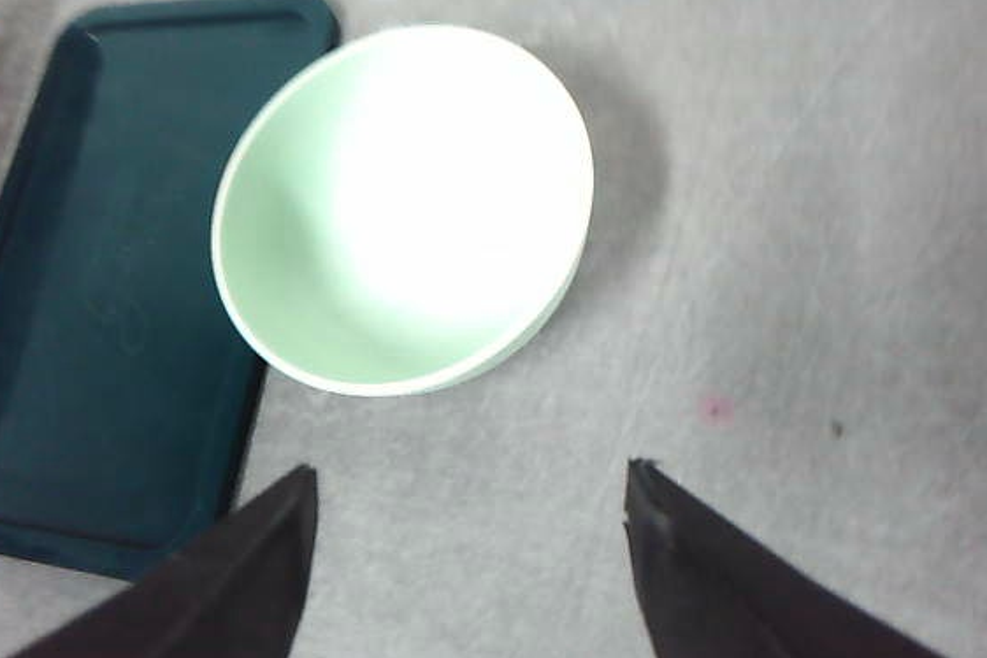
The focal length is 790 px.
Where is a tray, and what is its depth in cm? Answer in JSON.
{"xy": [85, 281], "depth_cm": 35.9}
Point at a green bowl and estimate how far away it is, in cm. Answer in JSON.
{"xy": [403, 206], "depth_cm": 33.3}
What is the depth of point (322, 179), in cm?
32.3
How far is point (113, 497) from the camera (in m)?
0.319
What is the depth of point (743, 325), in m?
0.275
